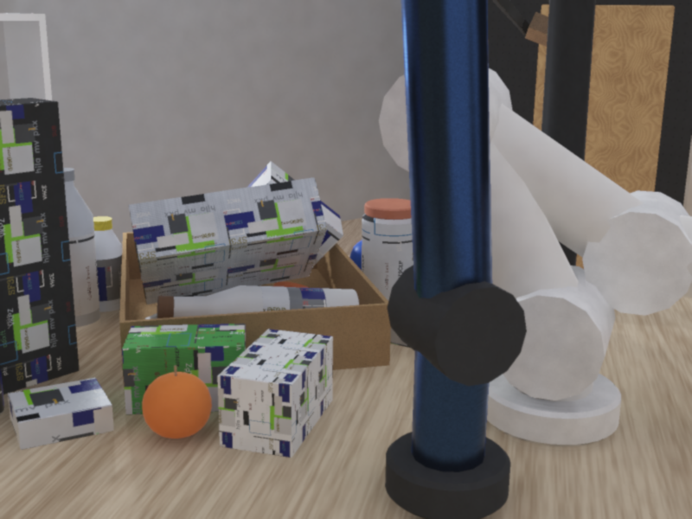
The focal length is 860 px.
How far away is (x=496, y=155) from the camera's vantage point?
808 millimetres

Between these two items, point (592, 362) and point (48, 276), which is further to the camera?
point (48, 276)

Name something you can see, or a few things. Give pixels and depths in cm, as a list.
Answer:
- bottle [107,264]: 115.7 cm
- jar [387,241]: 117.3 cm
- box [227,239]: 97.6 cm

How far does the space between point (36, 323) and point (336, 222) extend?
0.460 metres

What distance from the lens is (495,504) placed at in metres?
0.699

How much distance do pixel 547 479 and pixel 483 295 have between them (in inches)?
8.38

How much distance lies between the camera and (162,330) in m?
0.902

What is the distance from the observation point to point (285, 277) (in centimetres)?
113.8

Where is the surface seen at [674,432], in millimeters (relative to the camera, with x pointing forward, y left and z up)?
(848, -322, -170)

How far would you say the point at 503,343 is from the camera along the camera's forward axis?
0.668 metres

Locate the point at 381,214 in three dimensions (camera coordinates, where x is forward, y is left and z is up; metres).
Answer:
(1.169, -0.047, 0.062)

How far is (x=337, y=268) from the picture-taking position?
4.008ft

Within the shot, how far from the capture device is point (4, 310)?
0.896m

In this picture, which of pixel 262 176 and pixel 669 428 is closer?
pixel 669 428

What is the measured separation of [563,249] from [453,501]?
1.955ft

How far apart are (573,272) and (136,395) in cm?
45.7

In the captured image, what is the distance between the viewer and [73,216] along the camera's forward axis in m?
1.080
